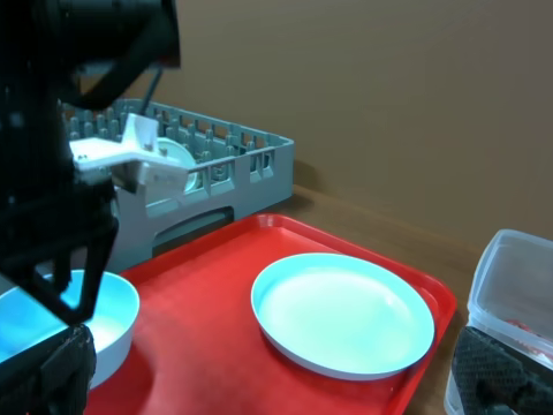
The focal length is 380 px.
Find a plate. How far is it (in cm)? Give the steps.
Pixel: (345, 318)
Edge pixels: (252, 287), (430, 346)
Size in the image = sqrt((430 - 252)**2 + (346 - 287)**2) = 188 px
True size ~ 18.1 cm
Depth = focal length * true size / size in the image = 380 * 18.1 / 188 = 36.6 cm
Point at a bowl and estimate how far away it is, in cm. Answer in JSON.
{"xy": [15, 323], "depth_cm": 30.9}
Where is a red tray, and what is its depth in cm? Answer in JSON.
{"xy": [204, 367], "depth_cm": 31.8}
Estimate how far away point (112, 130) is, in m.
0.78
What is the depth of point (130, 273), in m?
0.41
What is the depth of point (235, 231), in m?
0.53
